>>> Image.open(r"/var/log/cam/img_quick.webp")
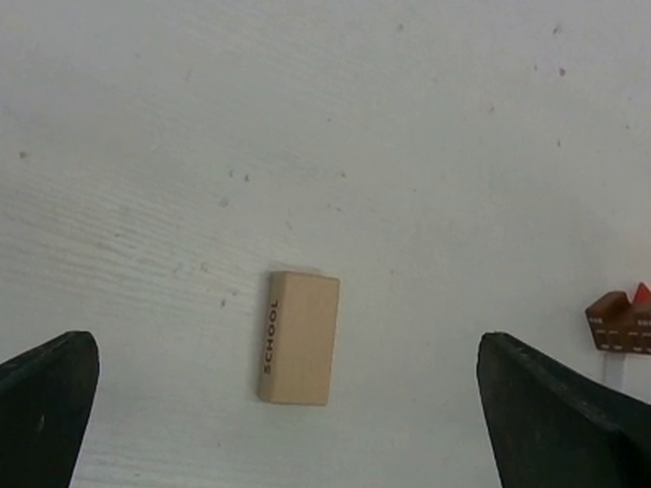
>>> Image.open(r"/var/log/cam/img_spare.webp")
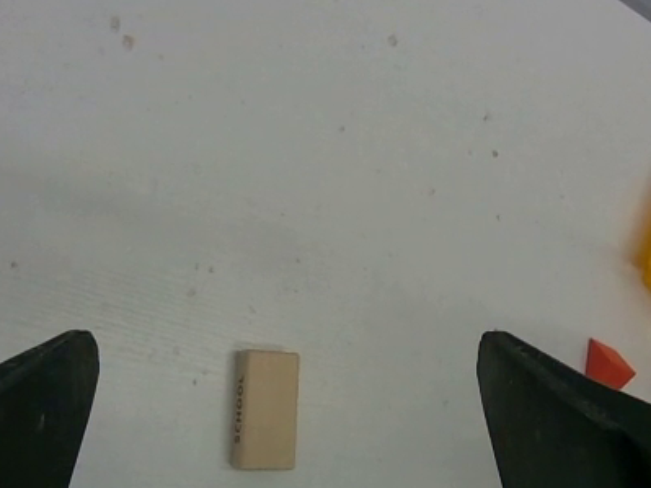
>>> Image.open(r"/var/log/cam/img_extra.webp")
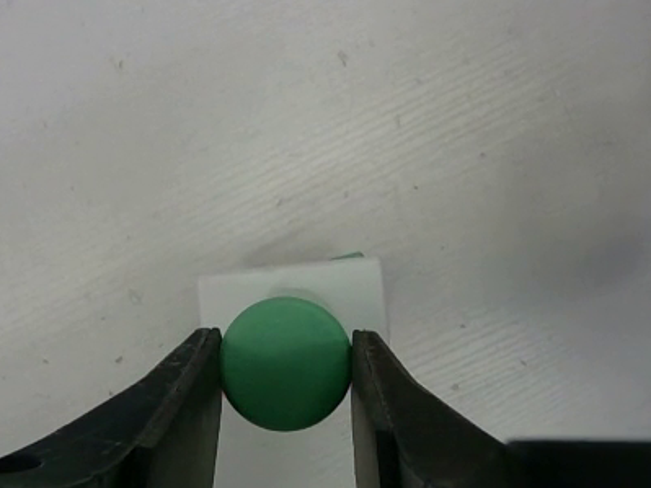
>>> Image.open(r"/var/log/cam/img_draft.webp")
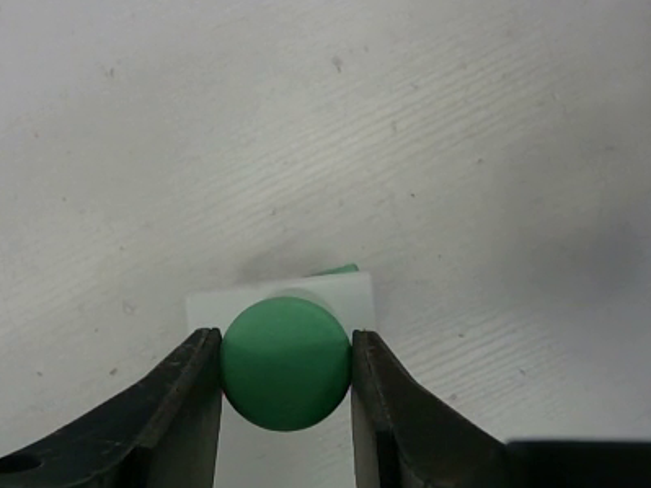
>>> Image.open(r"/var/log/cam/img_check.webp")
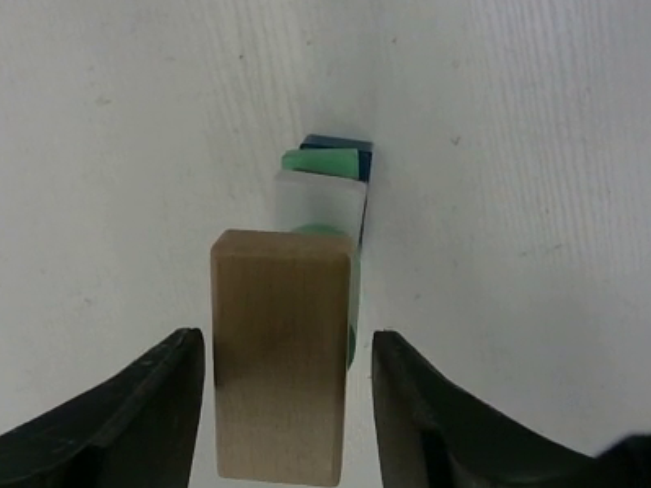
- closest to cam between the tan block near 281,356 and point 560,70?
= tan block near 281,356
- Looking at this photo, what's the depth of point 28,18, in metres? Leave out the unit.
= 0.286
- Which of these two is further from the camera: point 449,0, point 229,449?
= point 449,0
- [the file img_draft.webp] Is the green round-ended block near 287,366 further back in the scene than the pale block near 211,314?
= no
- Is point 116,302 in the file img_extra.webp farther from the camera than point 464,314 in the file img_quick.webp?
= no
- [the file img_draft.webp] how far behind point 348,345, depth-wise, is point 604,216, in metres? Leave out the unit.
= 0.159
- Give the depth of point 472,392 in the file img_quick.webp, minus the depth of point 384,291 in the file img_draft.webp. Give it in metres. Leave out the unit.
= 0.065
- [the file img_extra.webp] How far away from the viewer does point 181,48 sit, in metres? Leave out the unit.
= 0.294
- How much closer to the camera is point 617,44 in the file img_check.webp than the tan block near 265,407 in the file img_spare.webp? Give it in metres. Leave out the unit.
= 0.047
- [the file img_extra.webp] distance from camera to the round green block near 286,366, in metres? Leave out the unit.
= 0.130
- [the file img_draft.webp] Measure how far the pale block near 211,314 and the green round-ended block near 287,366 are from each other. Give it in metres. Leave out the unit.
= 0.070
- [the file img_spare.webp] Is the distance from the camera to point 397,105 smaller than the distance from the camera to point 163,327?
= no
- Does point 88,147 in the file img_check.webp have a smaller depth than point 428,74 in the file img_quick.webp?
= yes
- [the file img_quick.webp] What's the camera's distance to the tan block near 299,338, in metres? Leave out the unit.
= 0.286
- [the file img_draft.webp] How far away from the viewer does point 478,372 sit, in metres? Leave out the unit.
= 0.286
